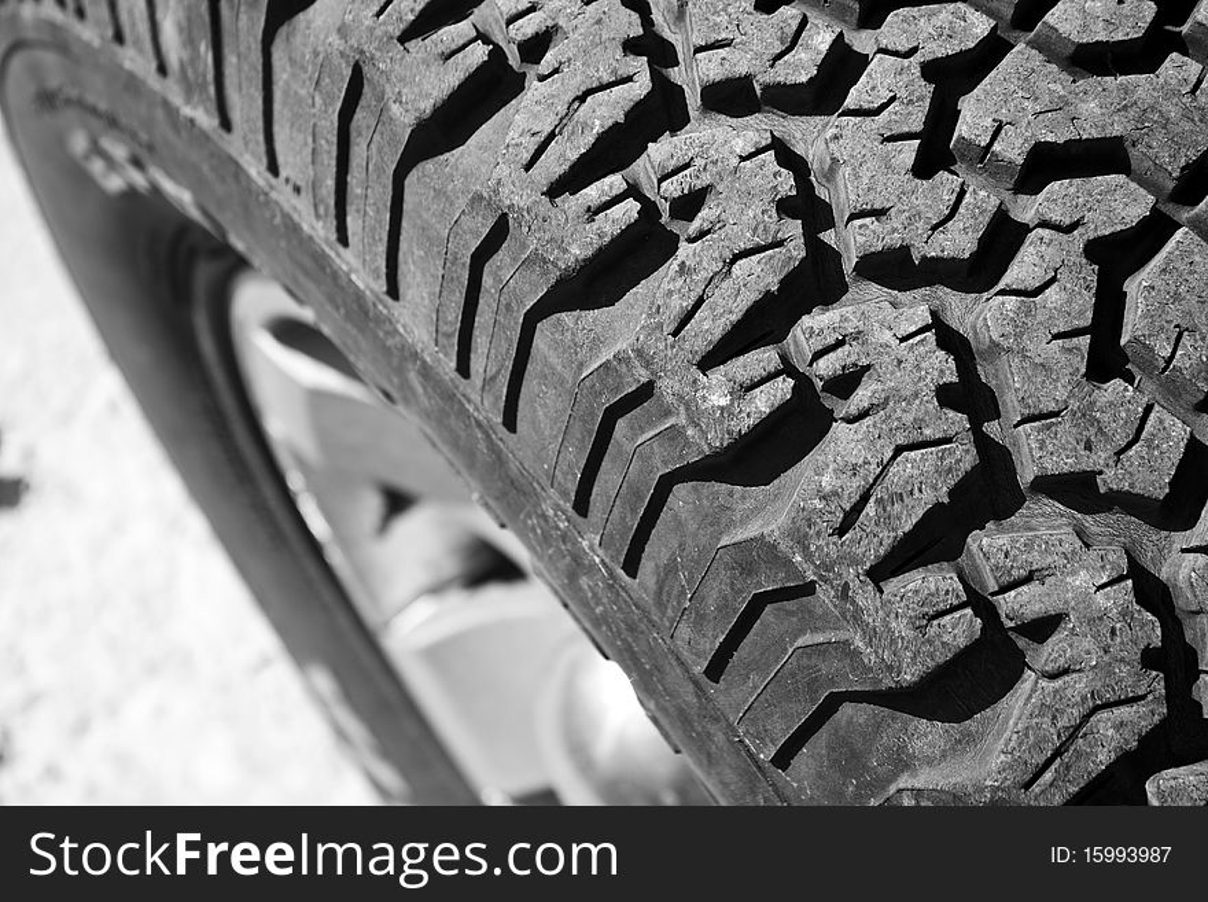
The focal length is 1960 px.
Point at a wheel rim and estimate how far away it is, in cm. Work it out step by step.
Position in the image: (442, 580)
Opposite edges: (232, 283), (615, 802)
Apparent size = sqrt((615 - 232)**2 + (802 - 283)**2) = 645 px
Physical size ~ 22.3 cm
Depth = focal length * physical size / apparent size = 1960 * 22.3 / 645 = 67.8 cm
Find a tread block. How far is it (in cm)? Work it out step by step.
Position in the image: (1068, 655)
Opposite edges: (1052, 529), (1082, 784)
Apparent size = sqrt((1082 - 1052)**2 + (784 - 529)**2) = 257 px
Physical size ~ 5.3 cm
Depth = focal length * physical size / apparent size = 1960 * 5.3 / 257 = 40.4 cm
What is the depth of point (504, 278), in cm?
45.1
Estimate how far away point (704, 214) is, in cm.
42.9
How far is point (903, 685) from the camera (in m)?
0.41
